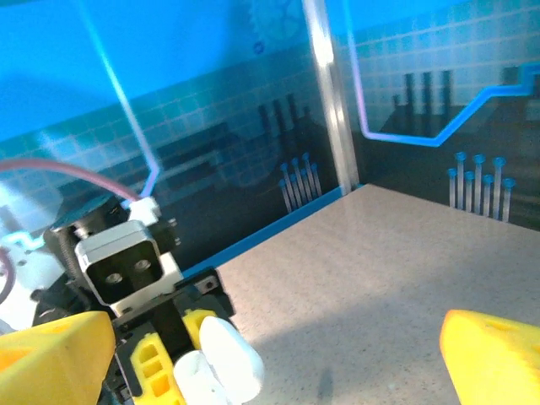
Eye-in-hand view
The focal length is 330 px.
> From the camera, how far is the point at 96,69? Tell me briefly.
In camera coordinates, the point at 96,69 has a depth of 62.4cm.
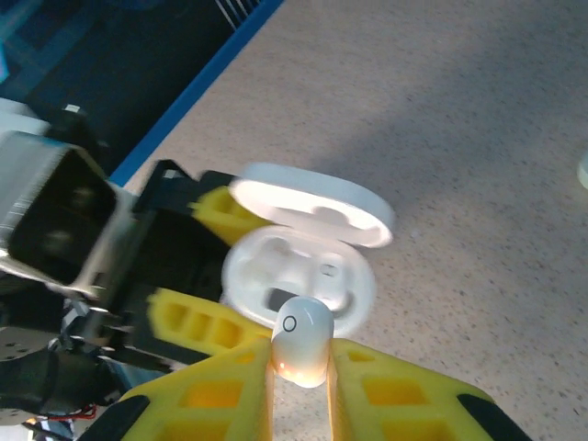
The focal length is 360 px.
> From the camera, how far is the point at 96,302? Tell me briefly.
In camera coordinates, the point at 96,302 has a depth of 15.4cm.
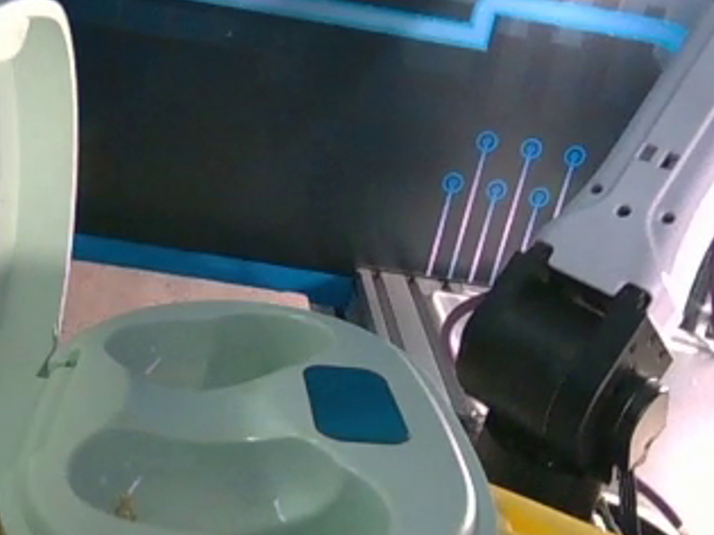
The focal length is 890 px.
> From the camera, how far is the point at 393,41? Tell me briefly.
In camera coordinates, the point at 393,41 has a depth of 67.8cm.
